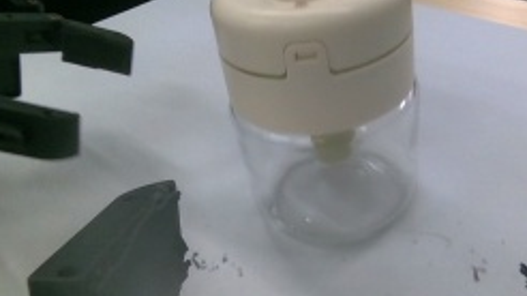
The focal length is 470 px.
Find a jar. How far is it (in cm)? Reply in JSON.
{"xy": [324, 99], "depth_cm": 16.7}
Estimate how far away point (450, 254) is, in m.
0.214
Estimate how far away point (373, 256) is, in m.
0.219
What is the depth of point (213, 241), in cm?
23.9
